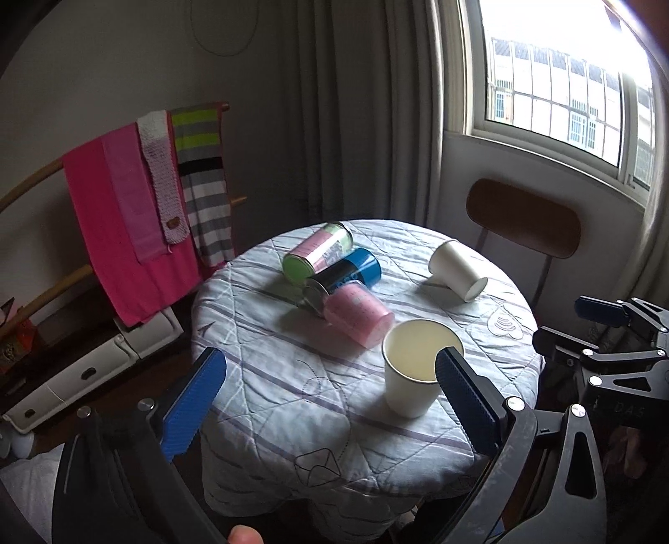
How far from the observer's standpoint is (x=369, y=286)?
0.377m

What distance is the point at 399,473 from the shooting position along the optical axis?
0.180 m

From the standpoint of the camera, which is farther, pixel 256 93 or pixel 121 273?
pixel 256 93

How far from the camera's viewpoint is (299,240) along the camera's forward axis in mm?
549

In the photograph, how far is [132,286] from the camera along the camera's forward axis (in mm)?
836

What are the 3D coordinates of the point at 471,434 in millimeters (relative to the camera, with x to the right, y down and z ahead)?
(50, 55, 67)

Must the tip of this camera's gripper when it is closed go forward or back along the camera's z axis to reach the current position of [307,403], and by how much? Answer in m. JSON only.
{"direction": "forward", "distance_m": 0.118}

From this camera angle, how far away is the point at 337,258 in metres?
0.426

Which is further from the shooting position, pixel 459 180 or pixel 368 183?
pixel 368 183

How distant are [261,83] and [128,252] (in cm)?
112.6

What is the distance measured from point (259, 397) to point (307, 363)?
0.233ft

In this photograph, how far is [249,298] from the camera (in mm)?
394

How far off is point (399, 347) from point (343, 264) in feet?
0.527

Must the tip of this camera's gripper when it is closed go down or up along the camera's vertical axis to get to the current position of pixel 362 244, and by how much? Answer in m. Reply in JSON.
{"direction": "up", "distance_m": 0.098}

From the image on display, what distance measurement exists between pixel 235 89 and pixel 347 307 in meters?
1.378

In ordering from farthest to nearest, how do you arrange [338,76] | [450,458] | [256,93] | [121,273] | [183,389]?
1. [256,93]
2. [338,76]
3. [121,273]
4. [450,458]
5. [183,389]

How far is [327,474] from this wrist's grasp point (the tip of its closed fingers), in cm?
15.8

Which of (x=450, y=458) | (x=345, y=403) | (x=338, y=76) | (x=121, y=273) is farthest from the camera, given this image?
(x=338, y=76)

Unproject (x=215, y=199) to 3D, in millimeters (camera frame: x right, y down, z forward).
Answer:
(-482, -325, 992)

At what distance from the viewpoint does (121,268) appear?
0.782 m

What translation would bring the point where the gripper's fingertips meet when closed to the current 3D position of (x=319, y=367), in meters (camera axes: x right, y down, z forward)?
(-0.010, 0.072, 0.158)

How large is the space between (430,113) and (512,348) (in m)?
0.810

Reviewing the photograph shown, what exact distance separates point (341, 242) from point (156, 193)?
0.828m

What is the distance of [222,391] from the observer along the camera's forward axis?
258 millimetres

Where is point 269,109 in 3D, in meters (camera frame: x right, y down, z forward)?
(-0.340, -0.948, 1.223)

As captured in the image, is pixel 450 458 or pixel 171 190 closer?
pixel 450 458

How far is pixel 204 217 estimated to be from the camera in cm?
98.1
